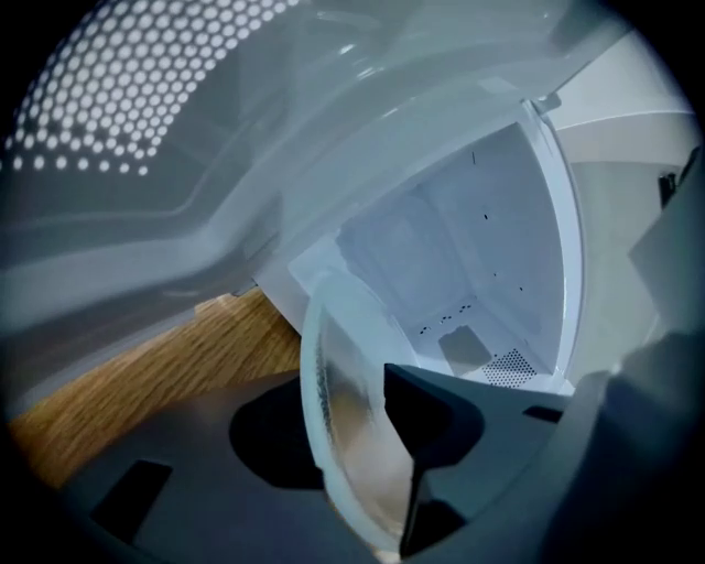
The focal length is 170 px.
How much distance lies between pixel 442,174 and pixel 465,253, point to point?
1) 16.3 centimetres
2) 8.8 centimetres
1
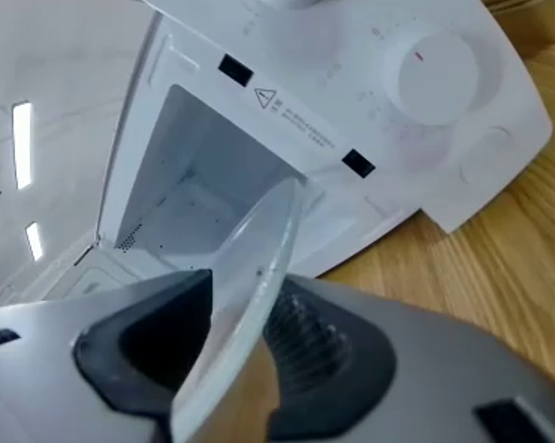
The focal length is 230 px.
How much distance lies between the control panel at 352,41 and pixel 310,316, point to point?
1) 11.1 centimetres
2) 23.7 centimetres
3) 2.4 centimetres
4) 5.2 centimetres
1
